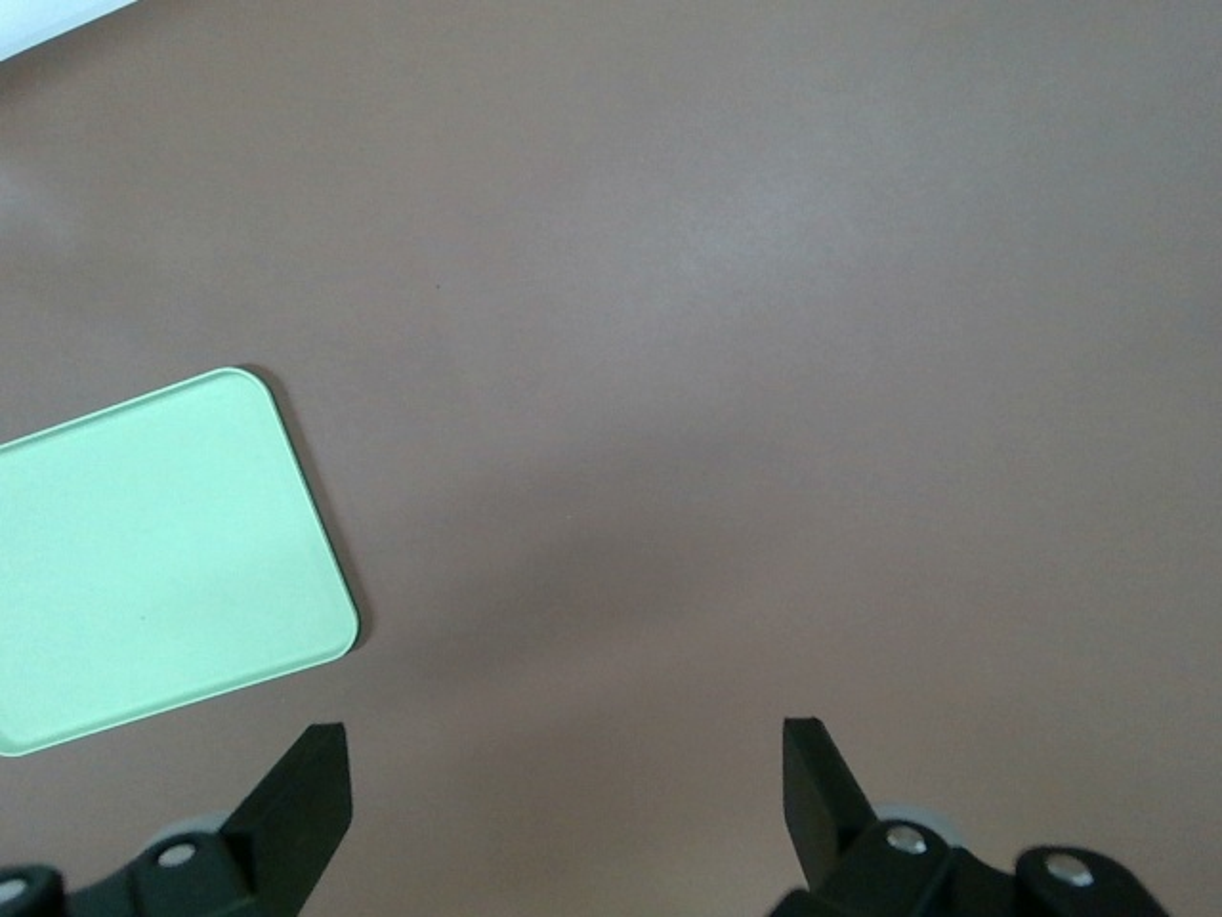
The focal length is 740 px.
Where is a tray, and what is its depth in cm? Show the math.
Location: (172, 577)
Edges: (95, 413), (184, 703)
Size in the image = sqrt((184 - 95)**2 + (703 - 413)**2) = 303 px
Real size ~ 26.8 cm
Distance from the camera = focal length * real size / size in the image = 740 * 26.8 / 303 = 65.5 cm
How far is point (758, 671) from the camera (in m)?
0.63
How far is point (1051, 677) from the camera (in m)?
0.62
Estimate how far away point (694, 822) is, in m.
0.66
